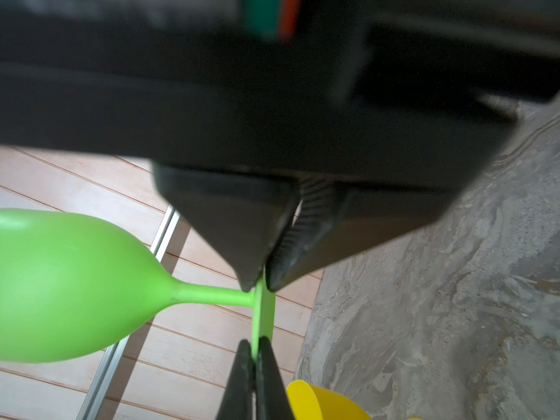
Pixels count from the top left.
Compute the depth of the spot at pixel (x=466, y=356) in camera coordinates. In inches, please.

11.2 in

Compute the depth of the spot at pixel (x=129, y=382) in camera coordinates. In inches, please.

17.4 in

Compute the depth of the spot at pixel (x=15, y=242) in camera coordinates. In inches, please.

3.9 in

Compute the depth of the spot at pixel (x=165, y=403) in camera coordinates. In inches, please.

18.0 in

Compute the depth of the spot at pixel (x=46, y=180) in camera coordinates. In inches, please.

16.5 in

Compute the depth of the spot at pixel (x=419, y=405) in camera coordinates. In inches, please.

11.9 in

